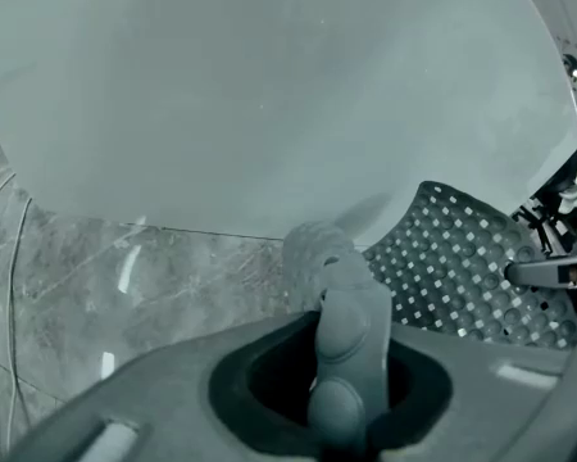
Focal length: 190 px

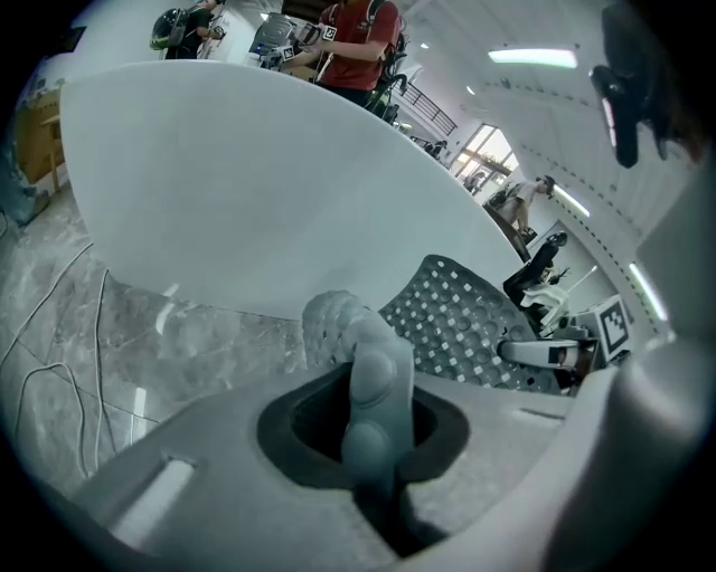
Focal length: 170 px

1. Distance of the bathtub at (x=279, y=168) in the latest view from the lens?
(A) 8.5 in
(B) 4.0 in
A
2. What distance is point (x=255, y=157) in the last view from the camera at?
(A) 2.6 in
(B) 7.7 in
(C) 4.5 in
B
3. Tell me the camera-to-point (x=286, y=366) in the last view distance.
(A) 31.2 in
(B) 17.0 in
B
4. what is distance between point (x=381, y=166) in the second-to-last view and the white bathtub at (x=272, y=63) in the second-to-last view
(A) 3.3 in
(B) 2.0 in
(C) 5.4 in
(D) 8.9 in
D
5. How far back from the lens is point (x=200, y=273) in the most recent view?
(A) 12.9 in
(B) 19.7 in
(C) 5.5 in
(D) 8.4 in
A
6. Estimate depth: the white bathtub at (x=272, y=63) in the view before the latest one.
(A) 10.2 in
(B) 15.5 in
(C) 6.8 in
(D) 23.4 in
C
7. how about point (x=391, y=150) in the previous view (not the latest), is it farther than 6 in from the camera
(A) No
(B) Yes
B
